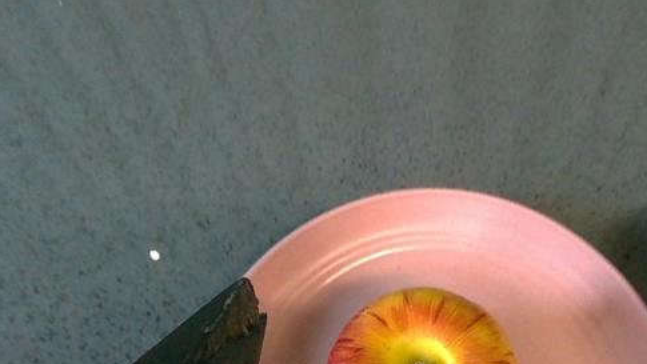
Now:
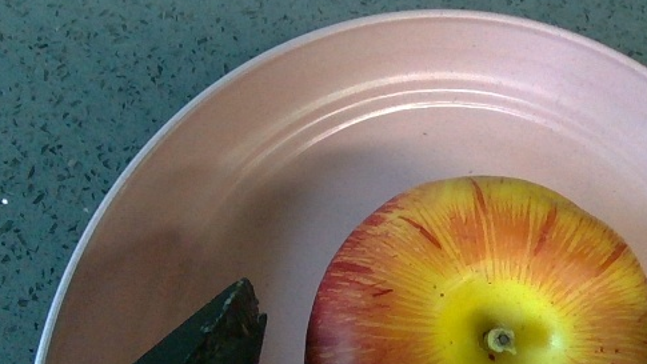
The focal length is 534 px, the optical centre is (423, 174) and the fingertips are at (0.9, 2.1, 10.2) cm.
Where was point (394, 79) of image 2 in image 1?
[376, 235]
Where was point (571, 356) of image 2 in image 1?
out of view
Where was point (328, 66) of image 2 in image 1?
[333, 234]
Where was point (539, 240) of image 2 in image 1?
[435, 316]
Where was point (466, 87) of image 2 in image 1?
[422, 235]
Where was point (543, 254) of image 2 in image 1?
[438, 322]
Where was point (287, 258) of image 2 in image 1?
[314, 353]
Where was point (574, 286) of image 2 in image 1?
[454, 337]
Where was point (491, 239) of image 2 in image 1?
[411, 318]
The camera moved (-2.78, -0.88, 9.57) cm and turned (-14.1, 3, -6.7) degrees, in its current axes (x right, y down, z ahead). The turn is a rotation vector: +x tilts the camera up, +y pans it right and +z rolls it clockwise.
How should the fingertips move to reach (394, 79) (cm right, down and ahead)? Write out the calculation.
Match in image 1: (376, 235)
Lens distortion: small
Without the rotation = (376, 235) rotated by (14.1, -3, 6.7) degrees = (348, 95)
Shift in x = 348 - 394 = -46 px
Pixels from centre = 348 - 423 = -75 px
Depth = (focal length * move right - pixels from centre * move ahead) / shift = (534 * (-2.78) - (-75) * 9.57) / (-46) = (-1484.52 - (-717.75)) / (-46) = -766.77 / (-46) = 16.7 cm
Right of the camera = (x - centre x) * depth / focal length = (394 - 423) * 16.7 / 534 = -0.9 cm
Down from the camera = (y - centre y) * depth / focal length = (79 - 174) * 16.7 / 534 = -3.0 cm
Offset = (right, down, depth) - fingertips = (-0.9, -3.0, 16.7) - (0.9, 2.1, 10.2) = (-1.8, -5.1, 6.5) cm
Between the fingers? no
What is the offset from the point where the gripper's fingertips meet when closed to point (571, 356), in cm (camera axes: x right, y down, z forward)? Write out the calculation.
Match in image 1: out of view, so can't triangulate
Estimated depth ~ 8.4 cm
Right of the camera = (x - centre x) * depth / focal length = (571 - 423) * 8.4 / 534 = 2.3 cm
Down from the camera = (y - centre y) * depth / focal length = (356 - 174) * 8.4 / 534 = 2.9 cm
Offset = (right, down, depth) - fingertips = (2.3, 2.9, 8.4) - (0.9, 2.1, 10.2) = (1.4, 0.8, -1.8) cm
Between the fingers? yes
